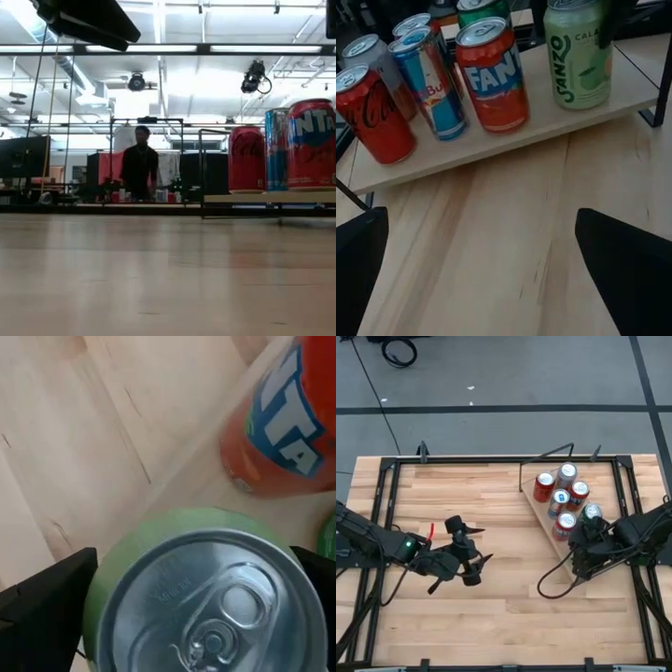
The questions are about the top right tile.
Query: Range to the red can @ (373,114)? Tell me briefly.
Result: About 0.331 m.
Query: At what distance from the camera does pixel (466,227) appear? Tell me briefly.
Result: Pixel (466,227) sits about 0.361 m away.
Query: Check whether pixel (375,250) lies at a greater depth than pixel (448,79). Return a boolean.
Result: false
